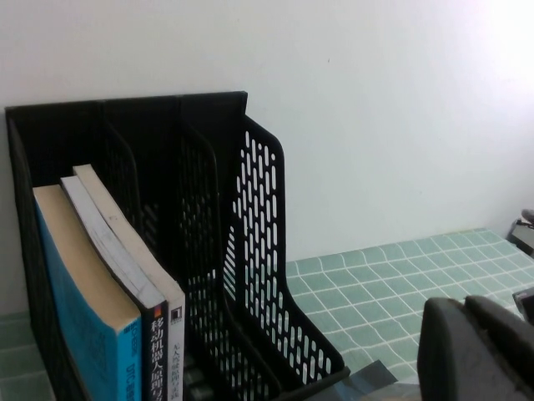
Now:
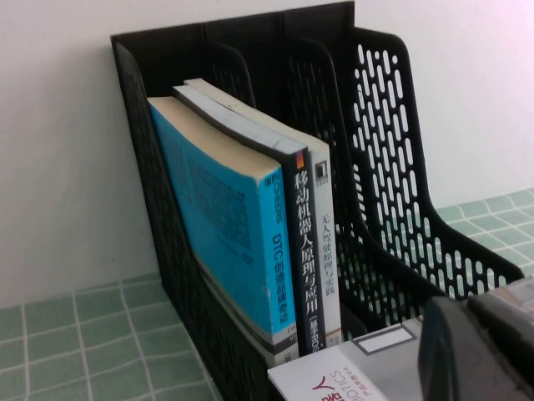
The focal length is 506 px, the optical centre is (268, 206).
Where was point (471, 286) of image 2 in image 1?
[306, 358]
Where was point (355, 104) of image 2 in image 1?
[237, 177]
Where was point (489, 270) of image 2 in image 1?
[320, 350]
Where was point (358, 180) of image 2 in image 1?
[232, 240]
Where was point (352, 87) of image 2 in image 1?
[237, 163]
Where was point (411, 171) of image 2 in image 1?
[275, 251]
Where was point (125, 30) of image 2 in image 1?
[20, 99]
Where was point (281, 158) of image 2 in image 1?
[142, 308]
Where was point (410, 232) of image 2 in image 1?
[268, 299]
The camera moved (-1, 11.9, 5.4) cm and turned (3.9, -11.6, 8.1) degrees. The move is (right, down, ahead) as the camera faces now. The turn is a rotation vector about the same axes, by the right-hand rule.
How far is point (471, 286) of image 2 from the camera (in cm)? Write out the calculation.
Match in image 1: (306, 358)
Lens distortion: small
With the camera's turn undone = (306, 358) rotated by (-3.9, 11.6, -8.1) degrees = (439, 389)
Shift in y = 389 - 286 = 103 px
Pixels from centre = 389 - 206 = 183 px
Depth = (focal length * move down - pixels from centre * move ahead) / shift = (506 * 11.9 - 183 * 5.4) / 103 = (6021.4 - 988.2) / 103 = 5033.2 / 103 = 48.9 cm
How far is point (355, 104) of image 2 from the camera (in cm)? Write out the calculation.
Match in image 1: (237, 177)
Lens distortion: small
With the camera's turn undone = (237, 177) rotated by (-3.9, 11.6, -8.1) degrees = (338, 209)
Shift in y = 209 - 104 = 105 px
Pixels from centre = 209 - 206 = 3 px
Depth = (focal length * move down - pixels from centre * move ahead) / shift = (506 * 11.9 - 3 * 5.4) / 105 = (6021.4 - 16.2) / 105 = 6005.2 / 105 = 57.2 cm
